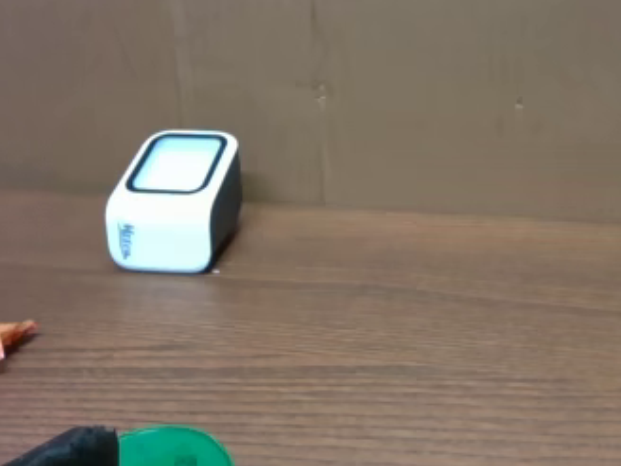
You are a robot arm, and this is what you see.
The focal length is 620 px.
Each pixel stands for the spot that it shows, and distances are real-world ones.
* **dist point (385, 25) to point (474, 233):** 21.1 centimeters
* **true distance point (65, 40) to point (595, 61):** 51.9 centimeters
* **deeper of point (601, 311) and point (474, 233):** point (474, 233)
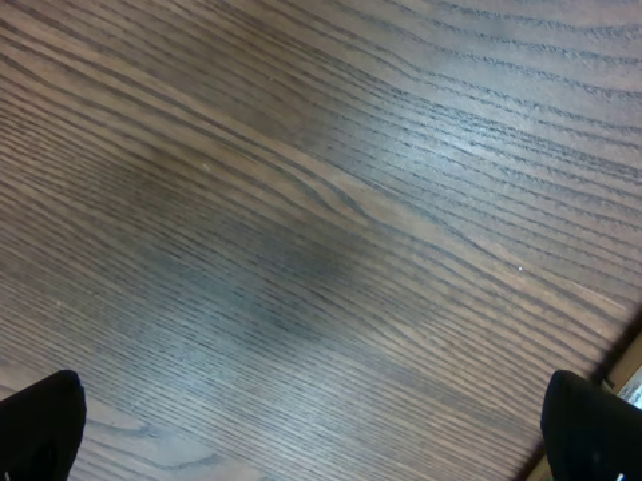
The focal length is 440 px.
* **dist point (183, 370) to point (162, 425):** 3.6 centimeters
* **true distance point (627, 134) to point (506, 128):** 5.3 centimeters
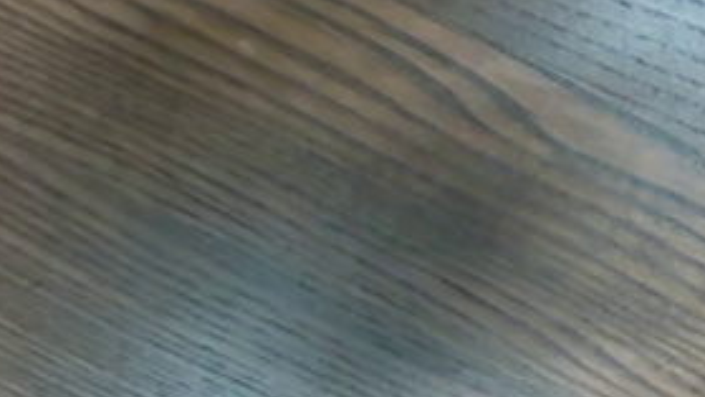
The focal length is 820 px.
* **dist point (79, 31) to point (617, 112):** 13.0 centimeters
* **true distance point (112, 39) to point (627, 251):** 13.5 centimeters
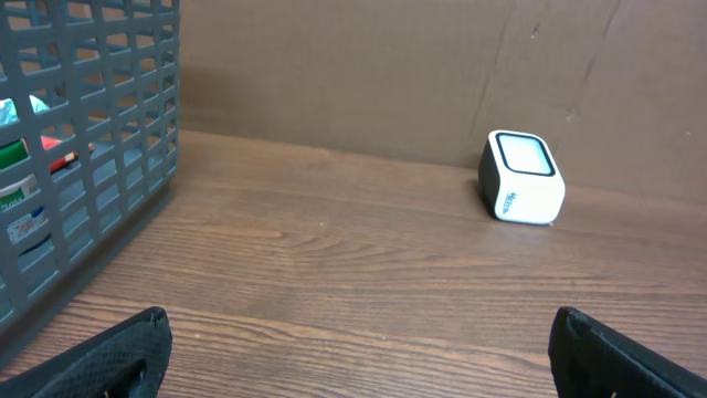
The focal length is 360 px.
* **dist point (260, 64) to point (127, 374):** 56.3 centimeters
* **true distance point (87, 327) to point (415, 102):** 50.3 centimeters
